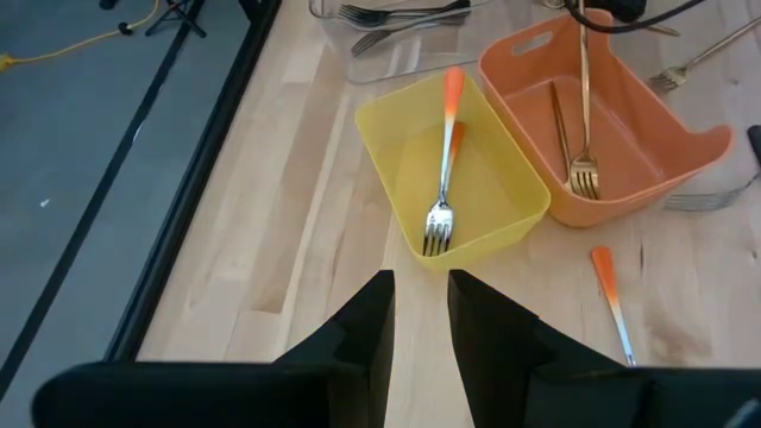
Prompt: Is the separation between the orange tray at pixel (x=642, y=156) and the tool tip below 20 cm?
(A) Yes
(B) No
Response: (B)

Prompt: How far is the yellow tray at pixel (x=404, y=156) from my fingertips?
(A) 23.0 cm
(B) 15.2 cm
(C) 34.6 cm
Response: (C)

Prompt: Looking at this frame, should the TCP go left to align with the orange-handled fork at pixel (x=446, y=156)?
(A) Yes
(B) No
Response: (B)

